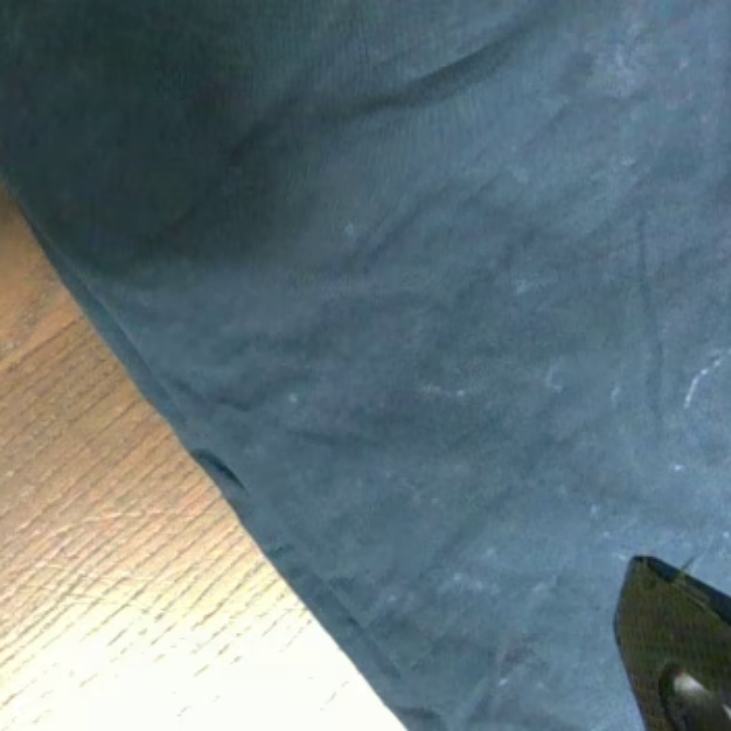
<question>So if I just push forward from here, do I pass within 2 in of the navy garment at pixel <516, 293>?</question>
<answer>No.</answer>
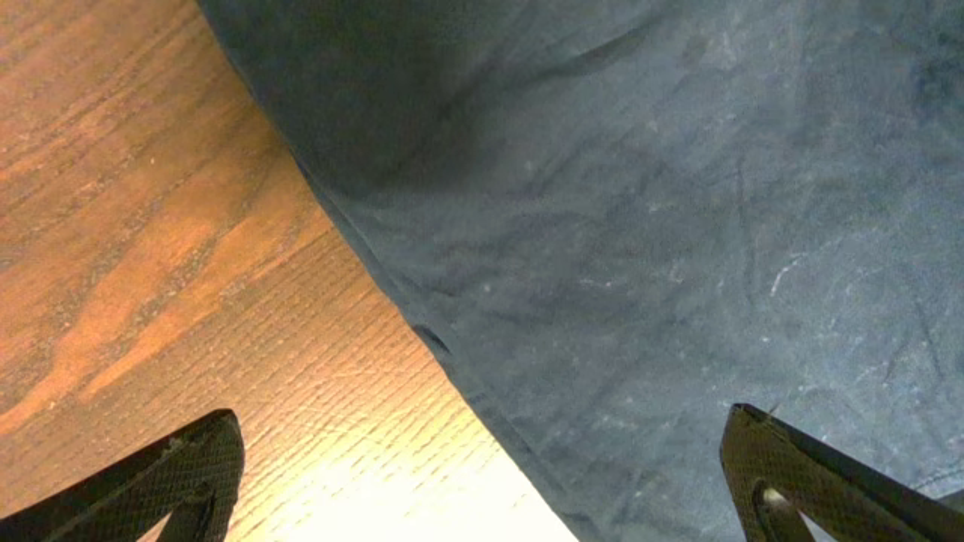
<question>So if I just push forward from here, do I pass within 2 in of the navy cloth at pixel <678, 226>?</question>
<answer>No.</answer>
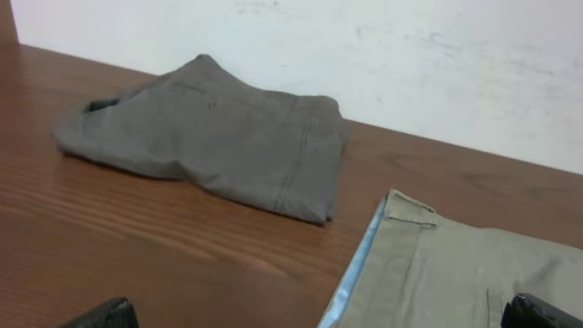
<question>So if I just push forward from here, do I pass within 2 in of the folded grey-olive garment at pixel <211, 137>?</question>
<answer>No.</answer>
